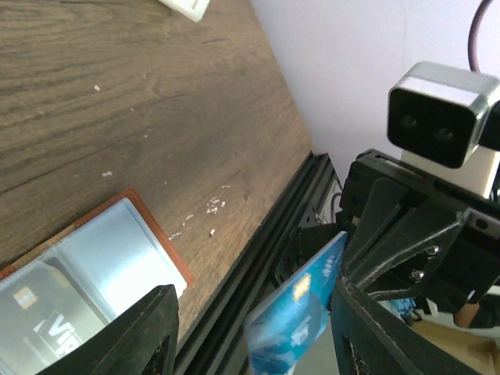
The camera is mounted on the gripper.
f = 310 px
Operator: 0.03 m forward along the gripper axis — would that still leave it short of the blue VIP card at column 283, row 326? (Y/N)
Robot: N.
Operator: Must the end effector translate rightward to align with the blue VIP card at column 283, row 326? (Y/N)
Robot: Y.
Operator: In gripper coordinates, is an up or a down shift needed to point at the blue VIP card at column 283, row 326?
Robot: Down.
